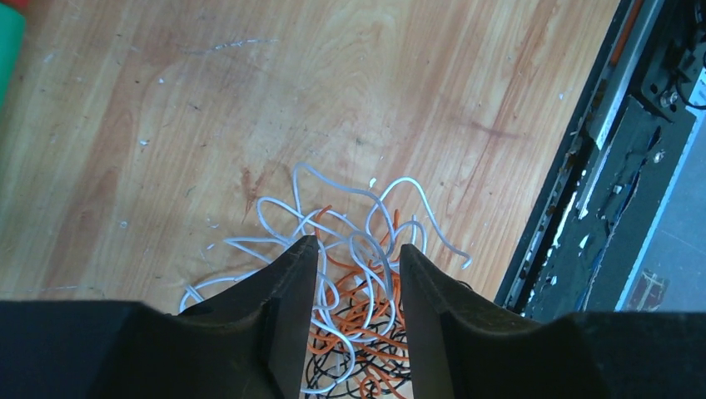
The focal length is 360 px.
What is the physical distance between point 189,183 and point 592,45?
0.976 feet

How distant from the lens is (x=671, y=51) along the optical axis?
11.73 inches

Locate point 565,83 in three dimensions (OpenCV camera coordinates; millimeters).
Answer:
(154, -89, 265)

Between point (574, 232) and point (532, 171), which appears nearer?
point (532, 171)

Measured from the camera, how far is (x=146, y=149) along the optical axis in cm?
16.6

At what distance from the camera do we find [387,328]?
0.230 meters

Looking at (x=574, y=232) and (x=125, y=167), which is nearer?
(x=125, y=167)

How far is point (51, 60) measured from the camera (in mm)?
146

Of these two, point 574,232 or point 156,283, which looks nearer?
point 156,283

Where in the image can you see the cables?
(364, 315)

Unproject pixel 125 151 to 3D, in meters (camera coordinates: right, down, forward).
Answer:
(-0.107, -0.023, 0.162)

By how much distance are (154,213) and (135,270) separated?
3.0cm

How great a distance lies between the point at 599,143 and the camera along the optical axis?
295 mm

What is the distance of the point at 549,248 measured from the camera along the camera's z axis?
296 mm

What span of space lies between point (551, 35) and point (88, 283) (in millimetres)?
317

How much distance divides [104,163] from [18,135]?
0.101 ft

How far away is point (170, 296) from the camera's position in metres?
0.182

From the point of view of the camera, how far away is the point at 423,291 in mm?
91
